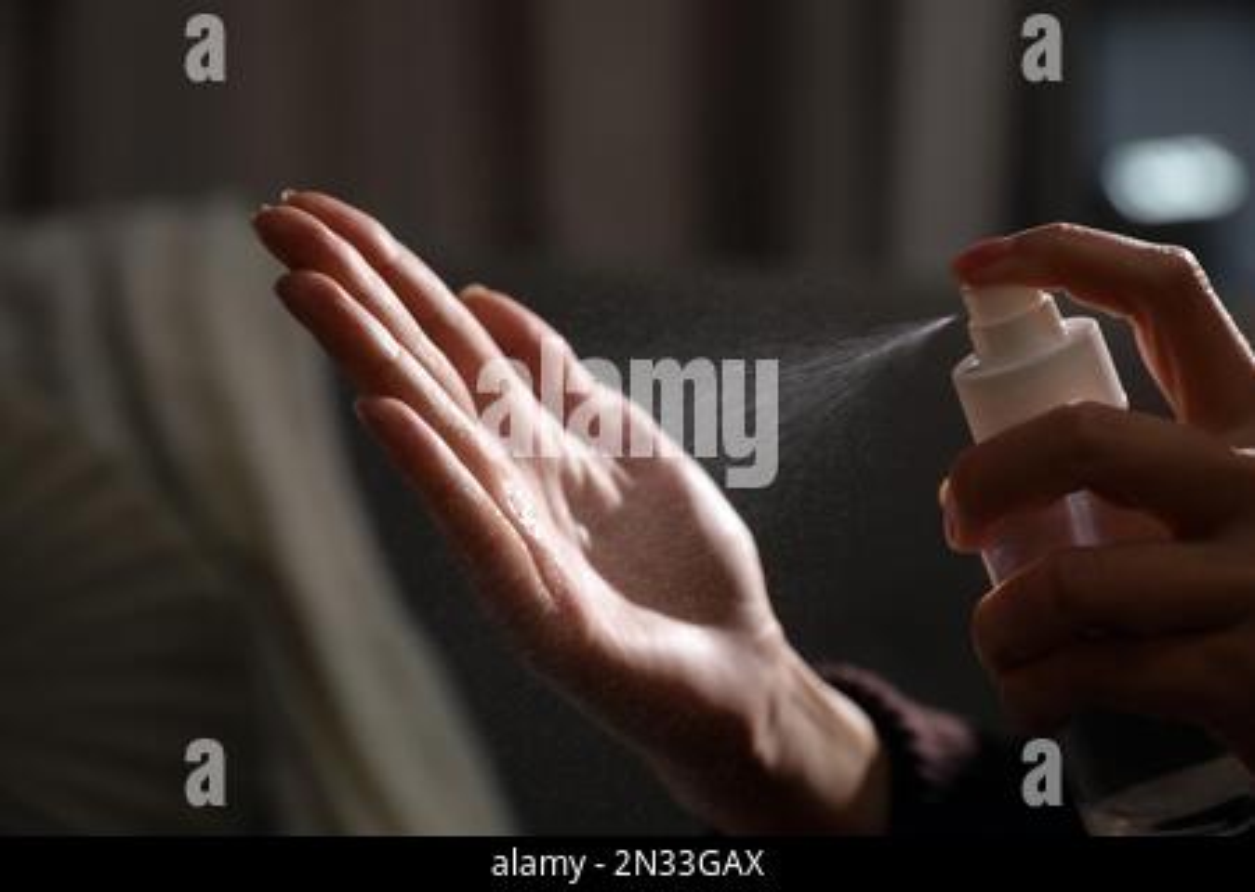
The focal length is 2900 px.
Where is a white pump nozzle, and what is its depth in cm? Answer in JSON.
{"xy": [1027, 358], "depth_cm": 68.5}
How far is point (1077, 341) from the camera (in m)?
0.685
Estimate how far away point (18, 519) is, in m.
1.000
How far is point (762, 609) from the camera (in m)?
0.723
